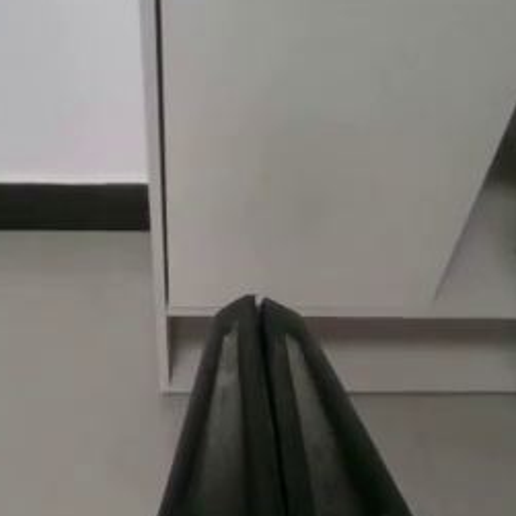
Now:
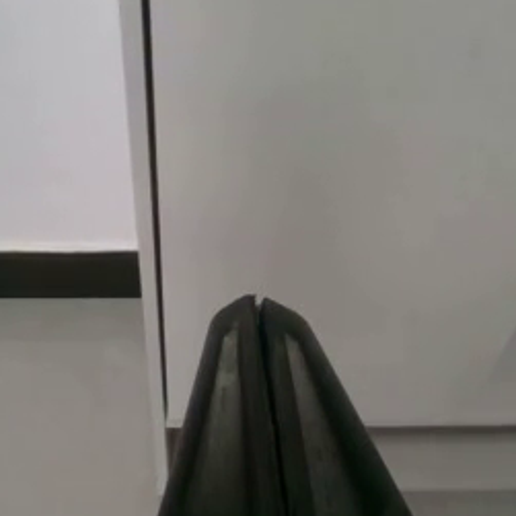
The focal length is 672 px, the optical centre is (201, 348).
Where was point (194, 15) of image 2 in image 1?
out of view
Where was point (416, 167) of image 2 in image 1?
[380, 57]
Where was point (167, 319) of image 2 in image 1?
[173, 203]
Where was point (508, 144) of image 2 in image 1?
[454, 35]
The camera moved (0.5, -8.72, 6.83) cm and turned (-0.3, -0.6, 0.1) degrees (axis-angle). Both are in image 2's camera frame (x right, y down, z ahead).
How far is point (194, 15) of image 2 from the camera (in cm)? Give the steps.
Same point in image 1: out of view, so can't triangulate
Depth ≈ 26.6 cm
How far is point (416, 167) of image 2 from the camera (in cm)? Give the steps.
Same point in image 1: (380, 57)
Lens distortion: small
With the camera's turn undone = (380, 57) rotated by (0.3, 0.6, -0.1) degrees = (387, 52)
Disparity in y = 52 − 167 = -115 px
Pixels from centre = 52 − 348 = -296 px
Depth = (focal length × move down − pixels from centre × move ahead) ÷ disparity = (672 × (-8.72) − (-296) × 6.83) ÷ (-115) = (-5859.84 − (-2021.68)) ÷ (-115) = -3838.16 ÷ (-115) = 33.4 cm
